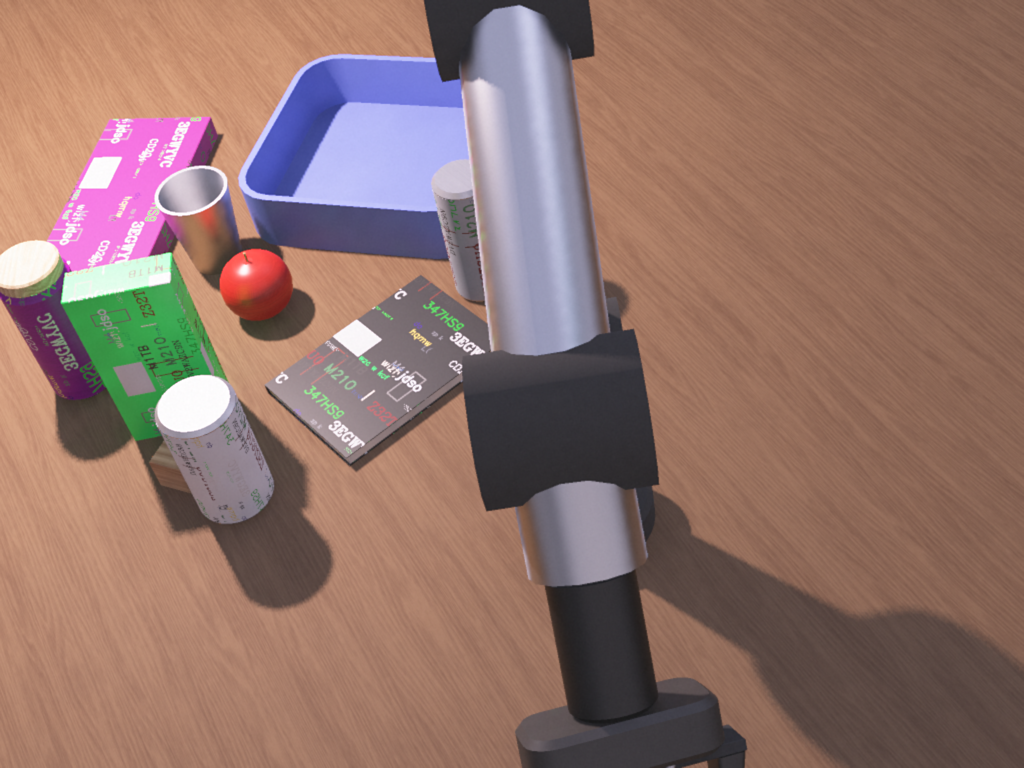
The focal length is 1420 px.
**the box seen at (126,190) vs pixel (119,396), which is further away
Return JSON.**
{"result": "box seen at (126,190)"}

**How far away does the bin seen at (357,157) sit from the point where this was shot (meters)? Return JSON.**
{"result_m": 1.50}

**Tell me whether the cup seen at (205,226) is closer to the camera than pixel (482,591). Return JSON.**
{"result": false}

